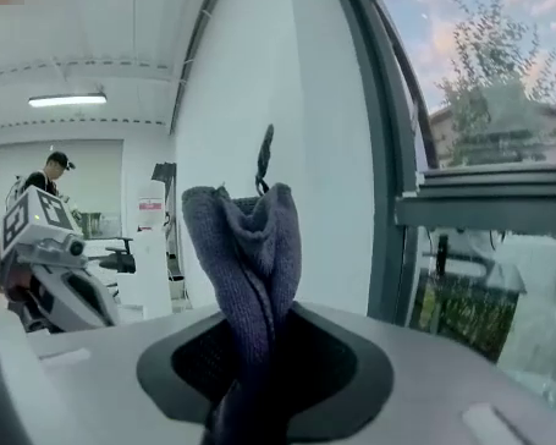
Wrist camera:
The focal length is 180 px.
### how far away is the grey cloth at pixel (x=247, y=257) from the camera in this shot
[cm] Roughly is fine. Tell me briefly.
That's 9cm.

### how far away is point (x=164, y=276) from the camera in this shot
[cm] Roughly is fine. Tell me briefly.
That's 146cm.

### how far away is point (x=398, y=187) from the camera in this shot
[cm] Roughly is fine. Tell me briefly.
That's 41cm.

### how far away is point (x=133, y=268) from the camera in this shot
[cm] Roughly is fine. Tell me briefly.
That's 171cm.

